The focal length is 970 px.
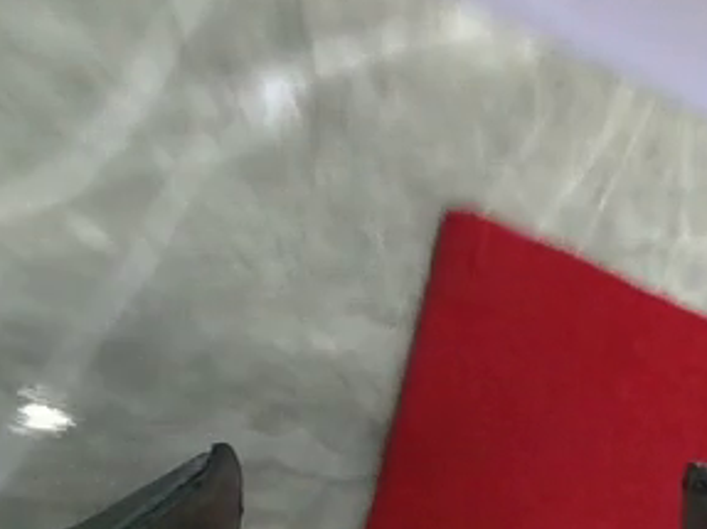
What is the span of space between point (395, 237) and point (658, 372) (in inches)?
3.57

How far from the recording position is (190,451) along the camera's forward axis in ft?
0.746

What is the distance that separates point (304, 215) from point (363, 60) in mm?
44

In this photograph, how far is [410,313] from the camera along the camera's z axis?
9.88 inches

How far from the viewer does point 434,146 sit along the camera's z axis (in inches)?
10.21

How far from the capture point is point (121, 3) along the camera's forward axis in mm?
235

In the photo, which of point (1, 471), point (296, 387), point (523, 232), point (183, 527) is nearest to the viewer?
point (183, 527)

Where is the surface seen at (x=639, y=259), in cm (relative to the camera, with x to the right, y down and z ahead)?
(8.4, -0.2, 27.9)

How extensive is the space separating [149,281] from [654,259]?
5.71 inches

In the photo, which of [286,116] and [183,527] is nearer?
[183,527]

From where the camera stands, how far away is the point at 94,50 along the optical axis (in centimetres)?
23.2

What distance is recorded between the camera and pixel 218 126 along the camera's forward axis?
0.240 metres

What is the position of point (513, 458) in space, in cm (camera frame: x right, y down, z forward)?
(4.3, 5.3, 25.5)

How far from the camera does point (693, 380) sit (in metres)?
0.279

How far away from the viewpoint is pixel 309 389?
0.785ft

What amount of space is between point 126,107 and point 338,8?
0.060m

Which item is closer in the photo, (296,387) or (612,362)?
(296,387)

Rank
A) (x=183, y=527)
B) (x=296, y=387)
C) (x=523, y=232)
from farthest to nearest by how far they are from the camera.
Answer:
1. (x=523, y=232)
2. (x=296, y=387)
3. (x=183, y=527)

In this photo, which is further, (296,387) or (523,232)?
(523,232)

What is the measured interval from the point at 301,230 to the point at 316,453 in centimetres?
5.5

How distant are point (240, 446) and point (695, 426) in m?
0.138

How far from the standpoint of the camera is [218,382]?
232mm

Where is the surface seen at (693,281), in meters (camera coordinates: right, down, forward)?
(0.104, 0.005, 0.286)
